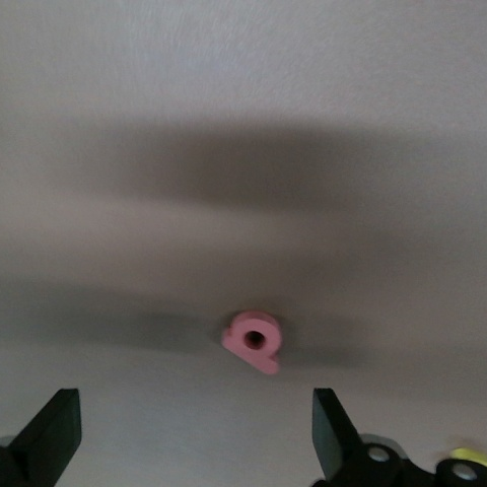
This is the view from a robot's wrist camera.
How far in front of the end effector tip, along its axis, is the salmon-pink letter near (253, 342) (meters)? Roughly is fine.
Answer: 0.03 meters
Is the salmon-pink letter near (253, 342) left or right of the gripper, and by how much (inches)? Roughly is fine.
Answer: 1 inch to the right
